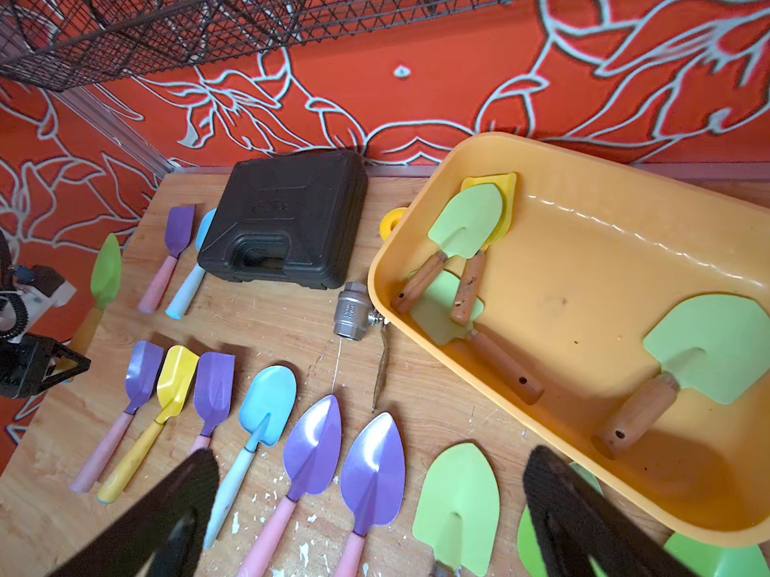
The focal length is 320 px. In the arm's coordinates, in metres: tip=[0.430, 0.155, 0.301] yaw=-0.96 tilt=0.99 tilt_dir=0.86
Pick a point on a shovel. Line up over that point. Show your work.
Shovel: at (271, 395)
Spot straight below the gripper: (467, 463)
Gap right in the picture ≈ -0.239 m
Gap up in the picture ≈ 0.071 m
Picture right, in the arm's axes = (cos(yaw), sin(yaw)) = (cos(-0.96), sin(-0.96)) = (0.574, -0.819)
Picture up, in the arm's axes = (-sin(yaw), cos(yaw)) = (0.819, 0.574)
Move = gap right × picture right + gap up × picture up = -0.239 × (0.574, -0.819) + 0.071 × (0.819, 0.574) = (-0.079, 0.236) m
New position = tip + move = (0.430, 0.155) + (-0.079, 0.236) = (0.351, 0.391) m
Length of the move = √((-0.079)² + 0.236²) = 0.249 m
Lined up already (within 0.02 m)? 0.249 ≥ 0.02, so no
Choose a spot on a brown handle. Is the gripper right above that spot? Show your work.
Brown handle: at (652, 399)
Spot straight below the gripper: (467, 463)
Gap right in the picture ≈ 0.164 m
Gap up in the picture ≈ 0.048 m
Picture right, in the arm's axes = (cos(yaw), sin(yaw)) = (cos(-0.96), sin(-0.96)) = (0.574, -0.819)
Picture up, in the arm's axes = (-sin(yaw), cos(yaw)) = (0.819, 0.574)
Move = gap right × picture right + gap up × picture up = 0.164 × (0.574, -0.819) + 0.048 × (0.819, 0.574) = (0.133, -0.107) m
New position = tip + move = (0.430, 0.155) + (0.133, -0.107) = (0.563, 0.048) m
Length of the move = √(0.133² + (-0.107)²) = 0.171 m
Lined up (within 0.02 m)? 0.171 ≥ 0.02, so no
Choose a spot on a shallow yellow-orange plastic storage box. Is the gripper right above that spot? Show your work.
Shallow yellow-orange plastic storage box: at (620, 241)
Spot straight below the gripper: (467, 463)
Gap right in the picture ≈ 0.189 m
Gap up in the picture ≈ 0.204 m
Picture right, in the arm's axes = (cos(yaw), sin(yaw)) = (cos(-0.96), sin(-0.96)) = (0.574, -0.819)
Picture up, in the arm's axes = (-sin(yaw), cos(yaw)) = (0.819, 0.574)
Move = gap right × picture right + gap up × picture up = 0.189 × (0.574, -0.819) + 0.204 × (0.819, 0.574) = (0.276, -0.038) m
New position = tip + move = (0.430, 0.155) + (0.276, -0.038) = (0.706, 0.117) m
Length of the move = √(0.276² + (-0.038)²) = 0.279 m
Lined up (within 0.02 m)? 0.279 ≥ 0.02, so no
